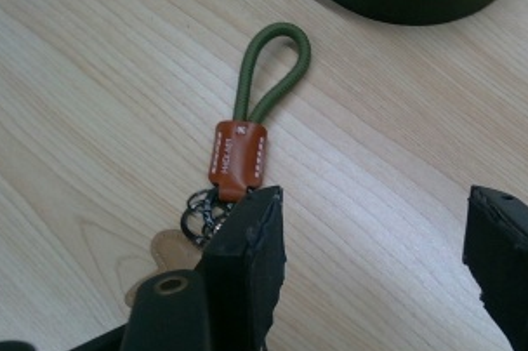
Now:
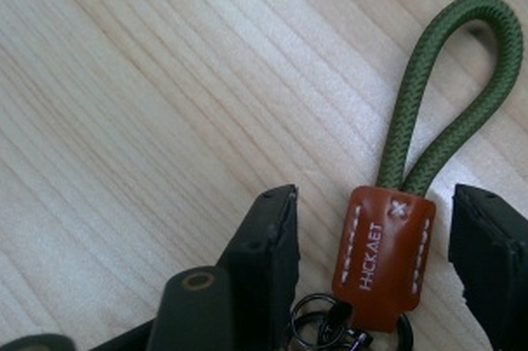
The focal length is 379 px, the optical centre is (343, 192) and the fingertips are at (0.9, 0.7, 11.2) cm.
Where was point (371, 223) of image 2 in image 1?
[226, 138]
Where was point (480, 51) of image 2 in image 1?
[292, 53]
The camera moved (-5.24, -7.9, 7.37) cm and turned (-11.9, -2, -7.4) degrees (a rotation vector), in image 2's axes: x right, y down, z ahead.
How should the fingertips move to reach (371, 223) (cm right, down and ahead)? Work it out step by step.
Match in image 1: (226, 138)
Lens distortion: small
Without the rotation = (226, 138) rotated by (11.9, 2, 7.4) degrees = (248, 40)
Disparity in y = 40 - 223 = -183 px
Pixels from centre = 40 - 192 = -152 px
Depth = (focal length * move down - pixels from centre * move ahead) / disparity = (379 * (-7.9) - (-152) * 7.37) / (-183) = (-2994.1 - (-1120.24)) / (-183) = -1873.86 / (-183) = 10.2 cm
Right of the camera = (x - centre x) * depth / focal length = (371 - 343) * 10.2 / 379 = 0.8 cm
Down from the camera = (y - centre y) * depth / focal length = (223 - 192) * 10.2 / 379 = 0.8 cm
Offset = (right, down, depth) - fingertips = (0.8, 0.8, 10.2) - (0.9, 0.7, 11.2) = (-0.1, 0.1, -1.0) cm
Between the fingers? yes
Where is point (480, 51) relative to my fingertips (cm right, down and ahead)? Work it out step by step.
Match in image 1: (292, 53)
Lens distortion: small
Without the rotation = (292, 53) rotated by (11.9, 2, 7.4) degrees = (326, -50)
Disparity in x = 326 - 480 = -154 px
Pixels from centre = 326 - 343 = -17 px
Depth = (focal length * move right - pixels from centre * move ahead) / disparity = (379 * (-5.24) - (-17) * 7.37) / (-154) = (-1985.96 - (-125.29)) / (-154) = -1860.67 / (-154) = 12.1 cm
Right of the camera = (x - centre x) * depth / focal length = (480 - 343) * 12.1 / 379 = 4.4 cm
Down from the camera = (y - centre y) * depth / focal length = (51 - 192) * 12.1 / 379 = -4.5 cm
Offset = (right, down, depth) - fingertips = (4.4, -4.5, 12.1) - (0.9, 0.7, 11.2) = (3.5, -5.2, 0.9) cm
Between the fingers? no
